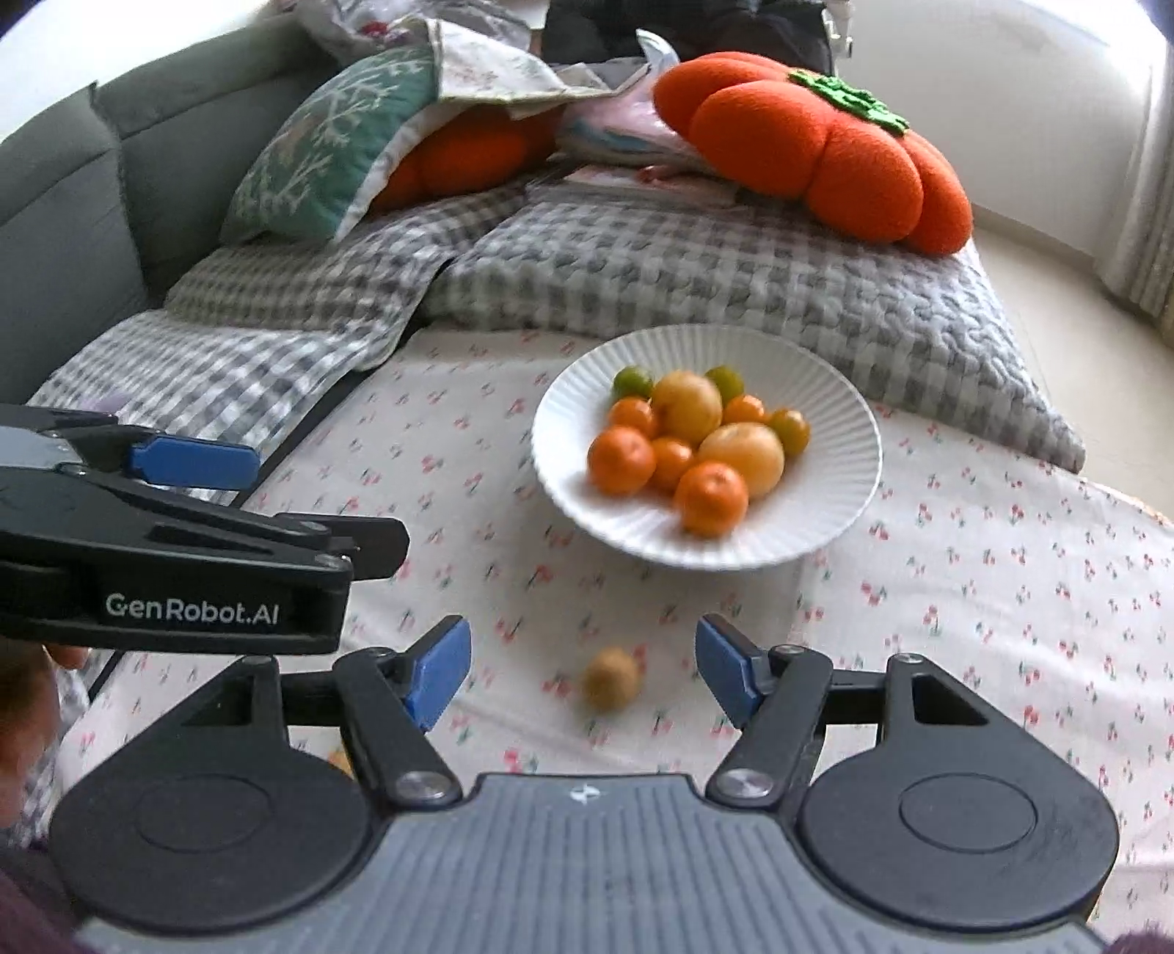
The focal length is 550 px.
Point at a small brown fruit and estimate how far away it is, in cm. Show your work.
Location: (611, 677)
Opposite edges: (583, 673), (639, 692)
Size in the image = √((639 − 583)² + (692 − 673)²) = 59 px
Real size ≈ 2.8 cm
Depth = focal length × real size ÷ size in the image = 550 × 2.8 ÷ 59 = 26.1 cm
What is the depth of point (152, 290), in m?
0.610
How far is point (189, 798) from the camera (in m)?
0.044
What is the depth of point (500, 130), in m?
0.550
